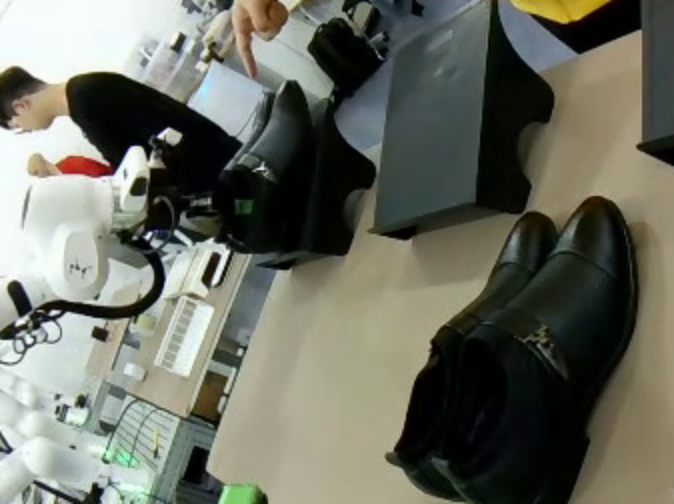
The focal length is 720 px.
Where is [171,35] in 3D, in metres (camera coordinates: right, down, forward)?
(-1.083, -1.379, 4.432)

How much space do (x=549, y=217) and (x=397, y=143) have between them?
251 millimetres

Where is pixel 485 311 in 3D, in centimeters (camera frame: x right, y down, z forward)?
(12.0, 4.8, 58.2)

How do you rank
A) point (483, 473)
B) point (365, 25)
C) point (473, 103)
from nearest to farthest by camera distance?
point (483, 473), point (473, 103), point (365, 25)

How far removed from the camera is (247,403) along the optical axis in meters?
1.191

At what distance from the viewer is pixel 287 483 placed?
3.059 feet

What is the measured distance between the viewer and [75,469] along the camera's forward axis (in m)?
2.091

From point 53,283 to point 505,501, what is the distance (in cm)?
72.0

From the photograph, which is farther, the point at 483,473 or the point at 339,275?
the point at 339,275

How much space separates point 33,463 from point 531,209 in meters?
1.857

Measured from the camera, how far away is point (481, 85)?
0.725m

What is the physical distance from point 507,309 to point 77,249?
64.7 centimetres

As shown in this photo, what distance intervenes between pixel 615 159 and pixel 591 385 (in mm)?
235

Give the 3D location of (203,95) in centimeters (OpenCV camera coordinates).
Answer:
(-83.7, -96.3, 435.9)

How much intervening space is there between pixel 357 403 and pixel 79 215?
461 millimetres

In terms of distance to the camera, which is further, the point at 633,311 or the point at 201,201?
the point at 201,201

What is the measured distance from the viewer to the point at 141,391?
268.2cm

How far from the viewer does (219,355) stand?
2204mm

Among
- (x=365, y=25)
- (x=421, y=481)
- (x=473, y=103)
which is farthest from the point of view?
(x=365, y=25)

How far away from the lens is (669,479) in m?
0.428

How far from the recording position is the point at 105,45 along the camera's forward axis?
14.101ft

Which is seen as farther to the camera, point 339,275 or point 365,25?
point 365,25

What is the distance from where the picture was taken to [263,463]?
1.030m
